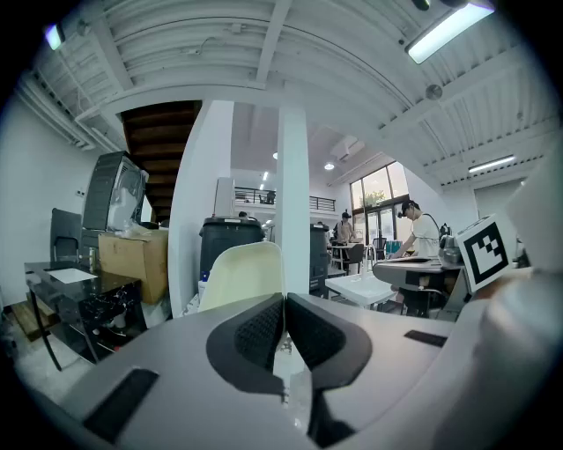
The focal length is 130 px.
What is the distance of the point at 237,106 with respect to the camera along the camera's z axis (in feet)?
8.990

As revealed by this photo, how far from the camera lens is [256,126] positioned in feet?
12.460

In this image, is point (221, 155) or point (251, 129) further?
point (251, 129)

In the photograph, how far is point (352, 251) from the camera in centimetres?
259.9

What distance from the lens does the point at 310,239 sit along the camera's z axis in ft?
4.367

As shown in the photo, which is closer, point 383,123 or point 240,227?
point 240,227

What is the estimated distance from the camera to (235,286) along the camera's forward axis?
0.455ft

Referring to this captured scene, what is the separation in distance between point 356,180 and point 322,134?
126.48 inches

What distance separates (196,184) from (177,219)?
0.450 m

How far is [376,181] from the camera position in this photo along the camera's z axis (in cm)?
508.0

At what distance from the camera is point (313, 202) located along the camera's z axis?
5997 mm

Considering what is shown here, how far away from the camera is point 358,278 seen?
43.94 inches

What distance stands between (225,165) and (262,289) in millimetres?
3235

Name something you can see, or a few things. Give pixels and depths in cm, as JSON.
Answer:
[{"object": "white chair", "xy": [242, 275], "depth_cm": 14.4}]

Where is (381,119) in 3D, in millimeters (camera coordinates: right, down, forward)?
(1455, -1566, 1366)

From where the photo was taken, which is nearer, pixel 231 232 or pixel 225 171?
pixel 231 232

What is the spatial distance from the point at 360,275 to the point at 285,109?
1.826m

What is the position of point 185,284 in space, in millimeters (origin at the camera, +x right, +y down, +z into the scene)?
(-836, 511, 955)
